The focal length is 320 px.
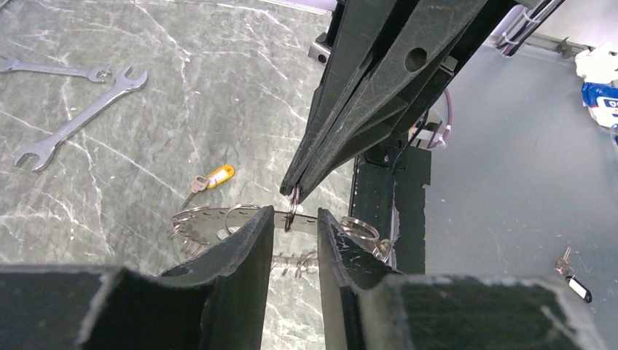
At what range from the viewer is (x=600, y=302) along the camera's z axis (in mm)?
471

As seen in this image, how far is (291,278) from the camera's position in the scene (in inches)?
16.76

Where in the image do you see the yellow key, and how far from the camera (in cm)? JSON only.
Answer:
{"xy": [216, 177], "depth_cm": 46.7}

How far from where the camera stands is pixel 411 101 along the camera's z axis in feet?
0.546

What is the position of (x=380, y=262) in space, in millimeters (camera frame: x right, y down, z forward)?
(19, 23, 84)

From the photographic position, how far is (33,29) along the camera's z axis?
0.535m

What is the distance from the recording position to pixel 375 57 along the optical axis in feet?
0.443

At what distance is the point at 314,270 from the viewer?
1.420ft

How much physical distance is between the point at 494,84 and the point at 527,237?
1.028 feet

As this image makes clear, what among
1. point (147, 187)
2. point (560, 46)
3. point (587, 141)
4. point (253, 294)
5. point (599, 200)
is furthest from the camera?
point (560, 46)

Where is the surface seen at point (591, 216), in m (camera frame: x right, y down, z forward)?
(0.485, 0.067, 0.533)

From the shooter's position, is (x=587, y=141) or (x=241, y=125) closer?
(x=241, y=125)

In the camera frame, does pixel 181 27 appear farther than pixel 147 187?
Yes

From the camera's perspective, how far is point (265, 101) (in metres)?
0.539

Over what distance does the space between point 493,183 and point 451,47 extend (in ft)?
1.567

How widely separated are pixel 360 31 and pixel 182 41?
53.7cm

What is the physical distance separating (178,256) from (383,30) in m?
0.390

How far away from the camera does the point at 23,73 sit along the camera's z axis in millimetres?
498
